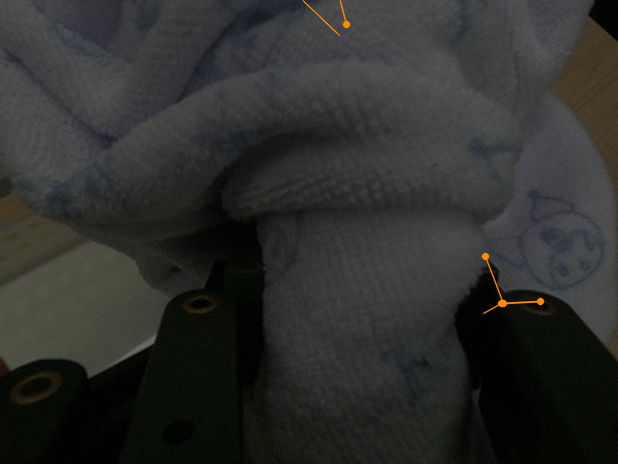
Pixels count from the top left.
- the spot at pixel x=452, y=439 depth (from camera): 71 millimeters
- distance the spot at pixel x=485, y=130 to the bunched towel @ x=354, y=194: 24 millimeters
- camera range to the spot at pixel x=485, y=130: 68 millimeters
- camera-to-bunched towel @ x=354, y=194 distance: 67 millimeters
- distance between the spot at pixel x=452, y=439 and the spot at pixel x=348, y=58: 65 millimeters
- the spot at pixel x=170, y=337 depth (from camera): 65 millimeters
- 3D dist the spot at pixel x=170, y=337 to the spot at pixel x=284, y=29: 53 millimeters
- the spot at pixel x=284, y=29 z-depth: 68 millimeters
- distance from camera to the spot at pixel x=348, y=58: 67 millimeters
